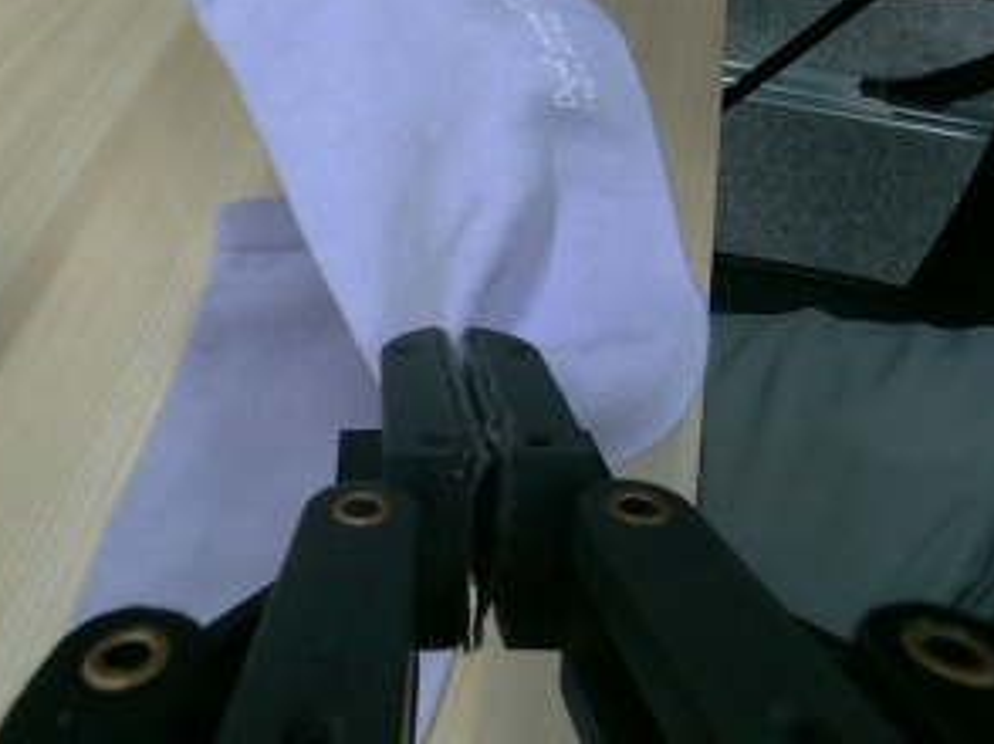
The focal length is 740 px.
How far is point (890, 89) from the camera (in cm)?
115.5
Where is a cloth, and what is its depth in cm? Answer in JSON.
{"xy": [904, 441], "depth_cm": 22.9}
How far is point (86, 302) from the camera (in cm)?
20.2
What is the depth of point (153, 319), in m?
0.200
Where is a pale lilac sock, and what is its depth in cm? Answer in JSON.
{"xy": [424, 49], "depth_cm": 14.1}
